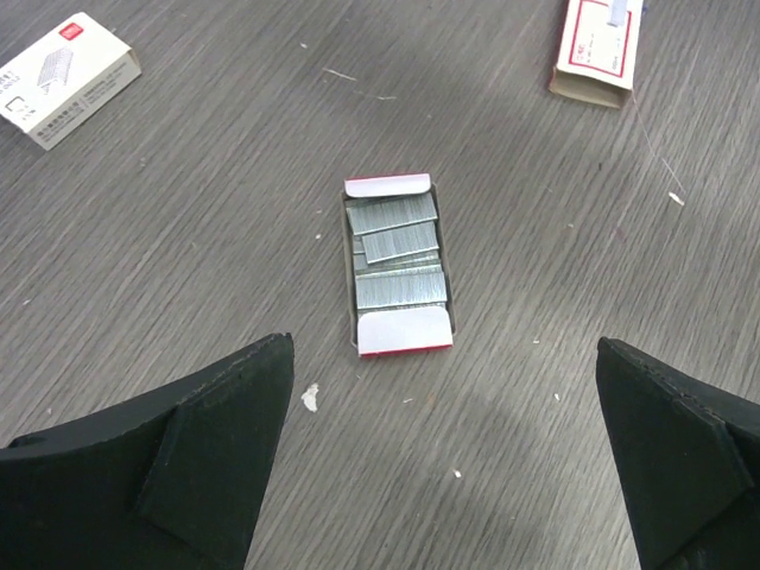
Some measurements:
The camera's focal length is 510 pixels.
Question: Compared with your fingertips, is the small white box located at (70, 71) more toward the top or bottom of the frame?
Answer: The small white box located at (70, 71) is closer to the top edge than the fingertips.

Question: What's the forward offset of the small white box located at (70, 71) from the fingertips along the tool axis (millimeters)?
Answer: Still 127 millimeters.

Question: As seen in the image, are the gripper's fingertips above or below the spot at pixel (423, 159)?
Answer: In the image, the gripper's fingertips are below the spot at pixel (423, 159).

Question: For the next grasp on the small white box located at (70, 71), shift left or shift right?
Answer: The small white box located at (70, 71)? left.

